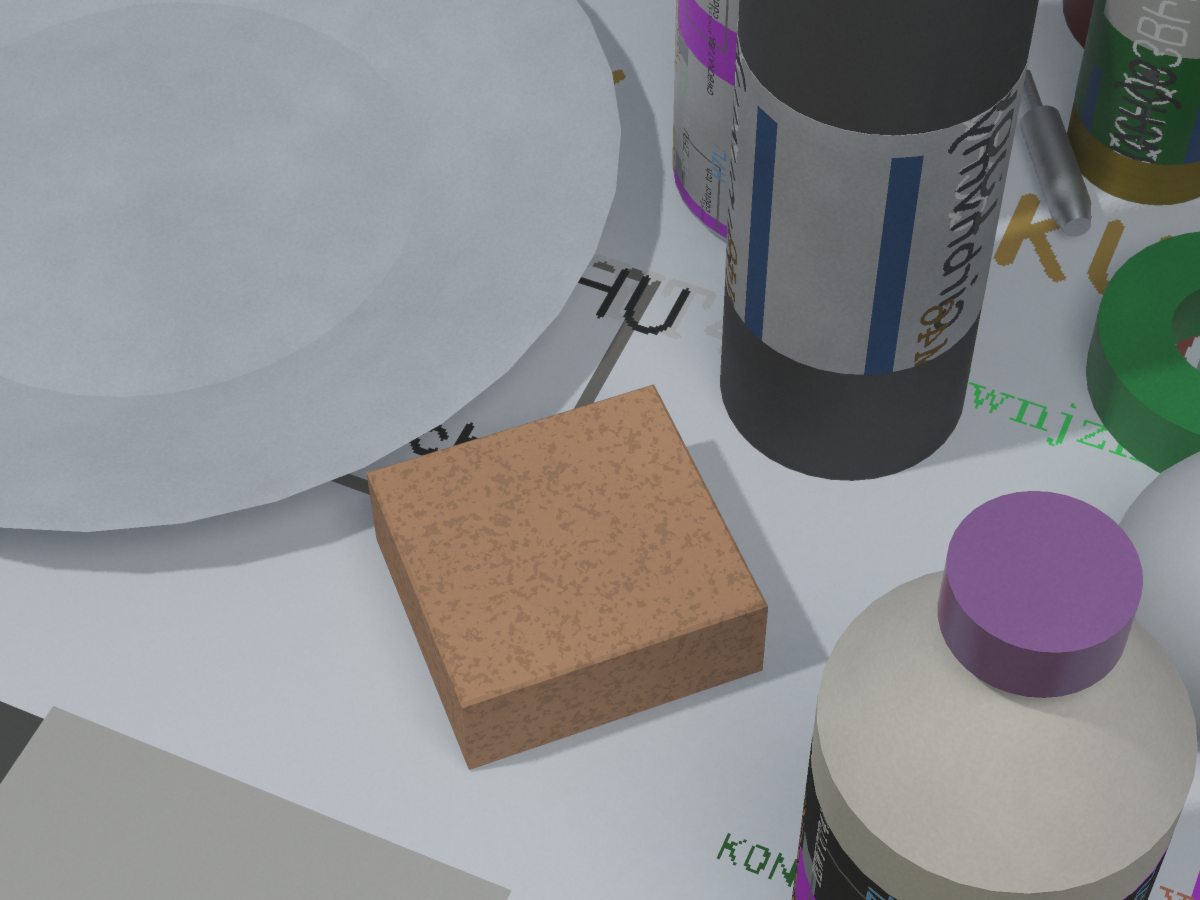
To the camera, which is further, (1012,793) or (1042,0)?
(1042,0)

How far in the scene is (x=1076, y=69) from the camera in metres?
0.638

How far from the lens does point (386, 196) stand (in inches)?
23.86

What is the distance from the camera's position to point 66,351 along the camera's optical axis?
57.5 cm

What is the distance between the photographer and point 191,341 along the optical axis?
57.7 centimetres

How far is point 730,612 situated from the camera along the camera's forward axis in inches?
19.66

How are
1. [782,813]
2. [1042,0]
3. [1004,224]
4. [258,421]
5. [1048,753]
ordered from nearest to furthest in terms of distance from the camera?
[1048,753], [782,813], [258,421], [1004,224], [1042,0]

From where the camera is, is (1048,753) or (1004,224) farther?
(1004,224)

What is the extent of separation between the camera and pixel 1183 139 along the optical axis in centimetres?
58.8

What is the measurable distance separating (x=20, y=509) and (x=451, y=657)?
0.109 metres

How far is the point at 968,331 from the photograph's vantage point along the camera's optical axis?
0.531m

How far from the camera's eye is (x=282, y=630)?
0.530 m

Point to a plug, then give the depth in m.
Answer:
(1055, 163), 0.602 m

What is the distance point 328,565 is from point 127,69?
0.174 m

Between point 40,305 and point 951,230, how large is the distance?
0.766 feet

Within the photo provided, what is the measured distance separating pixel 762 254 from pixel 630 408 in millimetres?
50

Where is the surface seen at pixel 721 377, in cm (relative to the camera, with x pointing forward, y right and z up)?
(56.7, 2.9, 1.8)

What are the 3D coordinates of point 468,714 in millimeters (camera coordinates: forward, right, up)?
(489, -28, -55)
